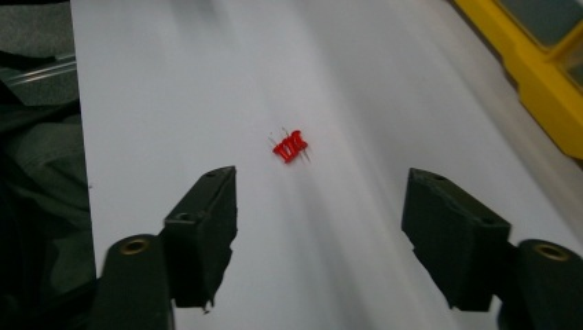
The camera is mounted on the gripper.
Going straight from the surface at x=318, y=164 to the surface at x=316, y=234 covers 47mm.
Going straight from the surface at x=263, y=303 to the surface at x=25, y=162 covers 292mm.
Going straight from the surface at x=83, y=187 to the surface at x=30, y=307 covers 110mm.
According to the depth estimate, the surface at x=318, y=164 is 202mm from the camera.
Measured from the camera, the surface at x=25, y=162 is 297mm away.
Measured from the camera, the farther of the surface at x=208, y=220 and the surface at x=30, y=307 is the surface at x=30, y=307.
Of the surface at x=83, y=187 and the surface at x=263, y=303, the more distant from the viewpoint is the surface at x=83, y=187.
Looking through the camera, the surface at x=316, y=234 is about 184mm away.
